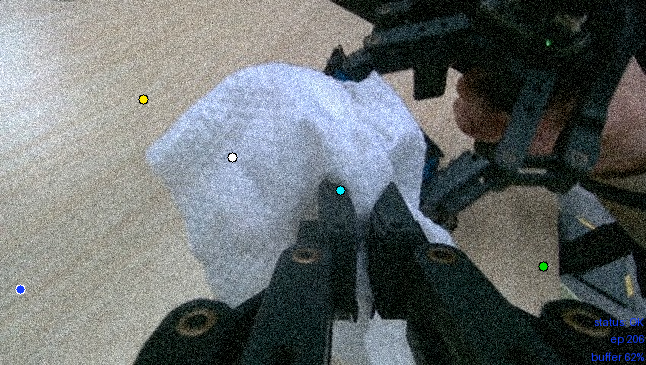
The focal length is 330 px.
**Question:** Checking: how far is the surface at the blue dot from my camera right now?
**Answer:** roughly 16.2 cm

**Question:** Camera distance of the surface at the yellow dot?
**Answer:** roughly 25.6 cm

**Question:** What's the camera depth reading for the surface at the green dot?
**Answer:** roughly 27.5 cm

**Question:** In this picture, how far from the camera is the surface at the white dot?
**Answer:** roughly 10.7 cm

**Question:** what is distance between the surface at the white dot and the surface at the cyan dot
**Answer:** roughly 3.9 cm

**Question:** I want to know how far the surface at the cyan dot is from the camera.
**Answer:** roughly 9.1 cm

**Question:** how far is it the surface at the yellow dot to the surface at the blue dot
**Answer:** roughly 15.1 cm

